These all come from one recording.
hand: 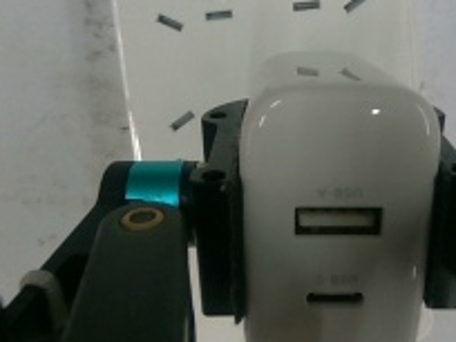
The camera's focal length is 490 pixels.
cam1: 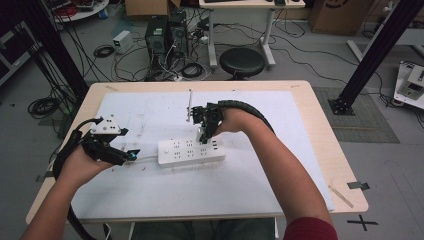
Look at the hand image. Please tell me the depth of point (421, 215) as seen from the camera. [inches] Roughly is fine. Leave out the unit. 3
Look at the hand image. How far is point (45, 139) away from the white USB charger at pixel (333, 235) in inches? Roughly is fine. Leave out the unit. 5
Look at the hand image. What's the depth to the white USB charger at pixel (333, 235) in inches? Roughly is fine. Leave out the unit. 3
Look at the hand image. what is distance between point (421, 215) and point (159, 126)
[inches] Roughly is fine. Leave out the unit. 3
